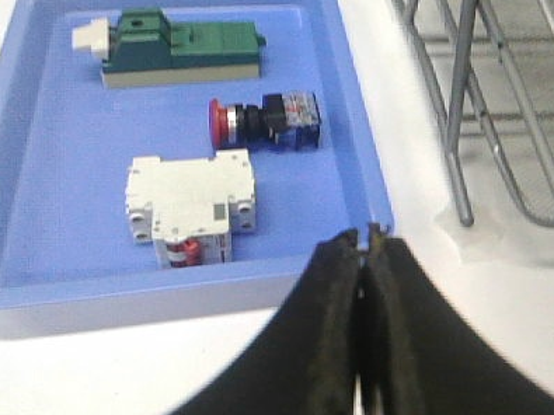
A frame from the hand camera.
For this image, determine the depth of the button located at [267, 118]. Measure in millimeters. 479
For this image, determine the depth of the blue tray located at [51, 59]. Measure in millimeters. 541
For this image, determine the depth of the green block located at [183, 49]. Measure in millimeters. 519
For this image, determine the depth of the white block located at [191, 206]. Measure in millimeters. 410
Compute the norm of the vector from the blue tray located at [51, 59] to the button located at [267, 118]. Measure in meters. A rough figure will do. 0.19
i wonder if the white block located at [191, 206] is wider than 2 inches yes
